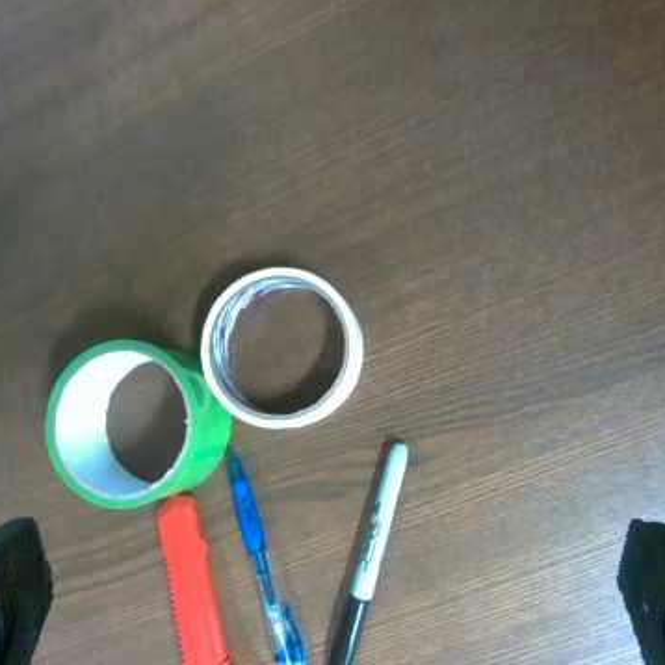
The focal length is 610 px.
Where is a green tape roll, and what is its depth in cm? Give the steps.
Location: (91, 470)
Opposite edges: (52, 463), (207, 385)
Size in pixels = sqrt((207 - 52)^2 + (463 - 385)^2) = 174 px
True size ≈ 9.2 cm
Depth = focal length * true size / size in pixels = 610 * 9.2 / 174 = 32.3 cm
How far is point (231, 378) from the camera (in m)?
0.364
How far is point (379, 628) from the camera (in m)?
0.333
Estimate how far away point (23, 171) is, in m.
0.409
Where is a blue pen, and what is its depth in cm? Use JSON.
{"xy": [277, 612], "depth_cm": 33.9}
